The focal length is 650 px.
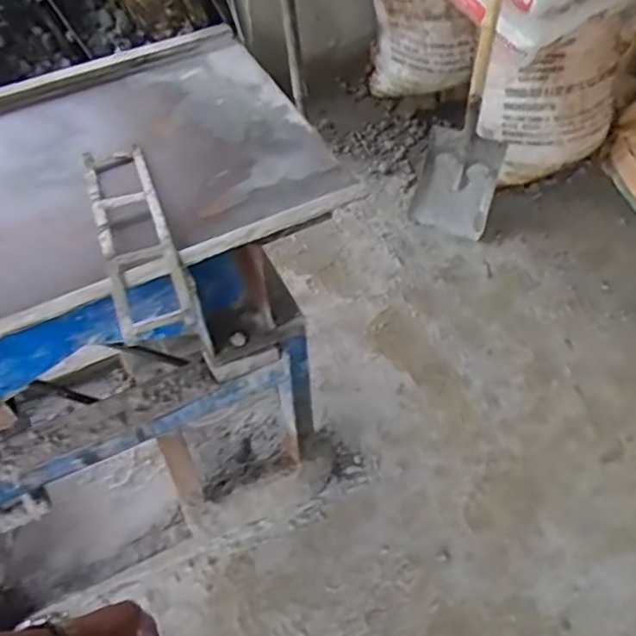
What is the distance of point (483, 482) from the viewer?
156.7 centimetres

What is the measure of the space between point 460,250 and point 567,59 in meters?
0.630

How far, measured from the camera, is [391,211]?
2.147 meters

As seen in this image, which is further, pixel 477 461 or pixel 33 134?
pixel 477 461

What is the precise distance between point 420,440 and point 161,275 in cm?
97.7

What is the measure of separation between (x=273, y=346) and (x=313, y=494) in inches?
24.43

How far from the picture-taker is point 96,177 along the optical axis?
94.4cm

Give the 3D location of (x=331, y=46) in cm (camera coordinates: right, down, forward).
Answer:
(4.9, -100.1, 241.8)

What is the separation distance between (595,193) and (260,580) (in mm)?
1577

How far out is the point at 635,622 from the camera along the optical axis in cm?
137.1

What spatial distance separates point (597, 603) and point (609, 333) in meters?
0.771

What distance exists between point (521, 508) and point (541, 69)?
4.119 ft

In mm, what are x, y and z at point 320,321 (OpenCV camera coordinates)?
(6, 9, 1925)

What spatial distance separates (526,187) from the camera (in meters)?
2.175

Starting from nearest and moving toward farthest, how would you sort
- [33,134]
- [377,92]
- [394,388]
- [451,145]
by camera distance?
[33,134]
[394,388]
[451,145]
[377,92]

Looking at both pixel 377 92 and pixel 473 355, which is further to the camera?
pixel 377 92

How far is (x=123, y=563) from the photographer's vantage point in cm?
142.4

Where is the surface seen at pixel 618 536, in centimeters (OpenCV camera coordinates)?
(66.7, 48.5, 145.4)

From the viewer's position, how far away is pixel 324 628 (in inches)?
54.06

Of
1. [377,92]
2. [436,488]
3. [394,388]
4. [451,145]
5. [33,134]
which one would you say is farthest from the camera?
[377,92]

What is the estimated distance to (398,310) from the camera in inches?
73.81

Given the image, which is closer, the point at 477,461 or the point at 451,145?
the point at 477,461

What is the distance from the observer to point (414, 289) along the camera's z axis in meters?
1.933
